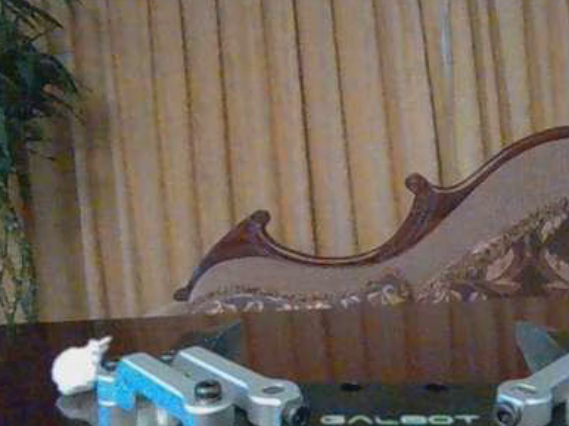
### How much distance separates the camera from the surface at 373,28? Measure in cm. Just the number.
241.1

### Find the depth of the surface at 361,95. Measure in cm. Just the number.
245.3

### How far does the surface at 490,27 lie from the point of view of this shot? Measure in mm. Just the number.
2295

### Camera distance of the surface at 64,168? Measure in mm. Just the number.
2869

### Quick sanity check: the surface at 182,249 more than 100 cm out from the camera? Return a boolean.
True

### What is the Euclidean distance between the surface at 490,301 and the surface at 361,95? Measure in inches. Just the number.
73.1

